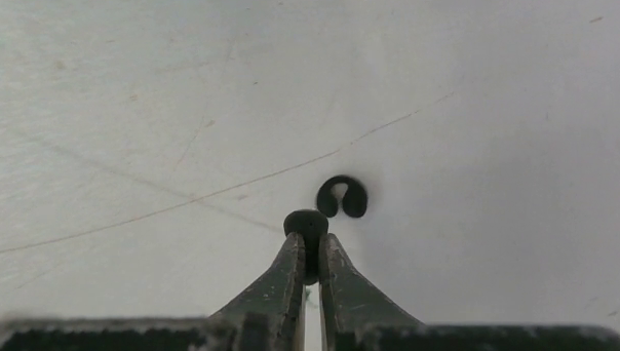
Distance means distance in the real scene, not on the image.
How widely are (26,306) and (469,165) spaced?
236 mm

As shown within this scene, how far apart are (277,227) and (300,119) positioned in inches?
2.21

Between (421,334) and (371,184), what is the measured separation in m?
0.206

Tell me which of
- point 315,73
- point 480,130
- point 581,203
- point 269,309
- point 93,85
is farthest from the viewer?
point 581,203

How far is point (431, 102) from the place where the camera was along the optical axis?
0.802 ft

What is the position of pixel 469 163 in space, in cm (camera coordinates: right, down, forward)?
(9.1, -0.7, 25.3)

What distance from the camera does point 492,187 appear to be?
10.12 inches

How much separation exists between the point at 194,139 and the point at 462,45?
6.09 inches

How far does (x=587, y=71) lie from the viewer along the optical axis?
0.887ft

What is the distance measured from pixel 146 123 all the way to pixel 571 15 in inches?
9.88

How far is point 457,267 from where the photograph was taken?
0.834 feet

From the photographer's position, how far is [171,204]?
0.212 meters

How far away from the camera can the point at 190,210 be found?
215mm

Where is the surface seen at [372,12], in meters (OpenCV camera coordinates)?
(0.032, -0.085, 0.233)

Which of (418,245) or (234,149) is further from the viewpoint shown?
(418,245)

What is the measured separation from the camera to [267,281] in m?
0.100

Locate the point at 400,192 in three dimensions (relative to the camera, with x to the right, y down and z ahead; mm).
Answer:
(50, 9, 243)

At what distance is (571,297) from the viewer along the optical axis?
0.277 m

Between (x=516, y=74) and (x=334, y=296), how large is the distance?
219mm

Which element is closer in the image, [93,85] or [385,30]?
[93,85]

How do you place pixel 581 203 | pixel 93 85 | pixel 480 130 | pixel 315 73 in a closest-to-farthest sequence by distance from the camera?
pixel 93 85
pixel 315 73
pixel 480 130
pixel 581 203

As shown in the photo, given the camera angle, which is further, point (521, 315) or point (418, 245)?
point (521, 315)

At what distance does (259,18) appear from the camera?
21.8 cm
